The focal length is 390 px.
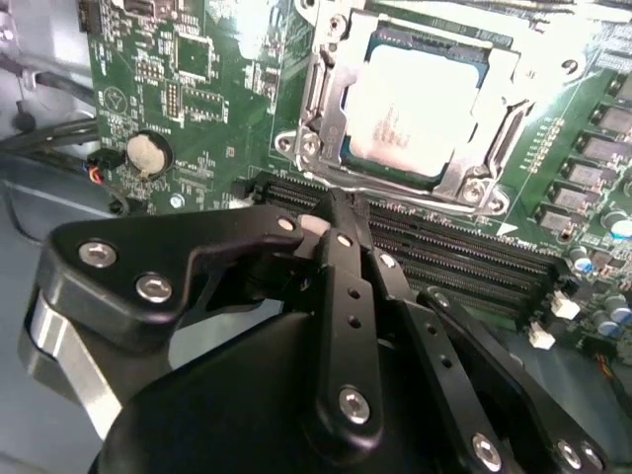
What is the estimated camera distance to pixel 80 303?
0.214ft

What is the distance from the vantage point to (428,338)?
0.292ft

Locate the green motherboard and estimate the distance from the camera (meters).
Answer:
[217, 89], 0.168 meters

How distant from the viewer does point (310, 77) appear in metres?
0.15

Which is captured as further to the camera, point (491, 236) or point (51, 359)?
point (491, 236)

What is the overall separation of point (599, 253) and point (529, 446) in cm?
11.7

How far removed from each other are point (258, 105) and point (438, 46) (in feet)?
0.25

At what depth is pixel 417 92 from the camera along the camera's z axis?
0.14 m

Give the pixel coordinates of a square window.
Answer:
(326,109)

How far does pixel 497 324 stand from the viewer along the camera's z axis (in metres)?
0.19

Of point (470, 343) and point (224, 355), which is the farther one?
point (470, 343)

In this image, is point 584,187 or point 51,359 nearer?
point 51,359

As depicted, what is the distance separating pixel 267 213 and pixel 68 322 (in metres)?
0.06

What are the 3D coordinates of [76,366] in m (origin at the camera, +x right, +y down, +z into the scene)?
(-0.041, 0.023, 0.067)

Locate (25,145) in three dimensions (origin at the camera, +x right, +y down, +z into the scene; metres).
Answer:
(-0.161, -0.050, 0.216)

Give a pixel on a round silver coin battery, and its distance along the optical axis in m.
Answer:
[149, 153], 0.186 m

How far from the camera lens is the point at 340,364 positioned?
6.8 centimetres

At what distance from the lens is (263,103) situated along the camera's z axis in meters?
0.17

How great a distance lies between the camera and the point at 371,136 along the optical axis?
0.15 metres

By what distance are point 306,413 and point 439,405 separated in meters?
0.03
